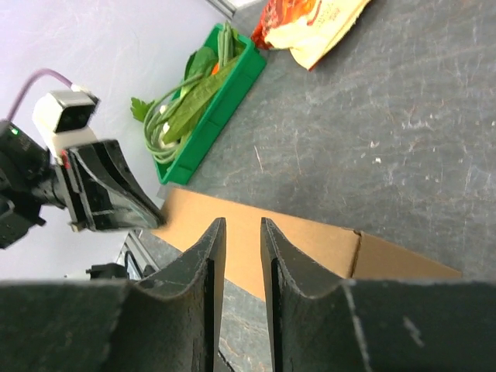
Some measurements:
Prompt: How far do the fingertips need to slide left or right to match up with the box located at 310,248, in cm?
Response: 4.2 to the right

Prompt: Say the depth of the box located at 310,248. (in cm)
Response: 18.8

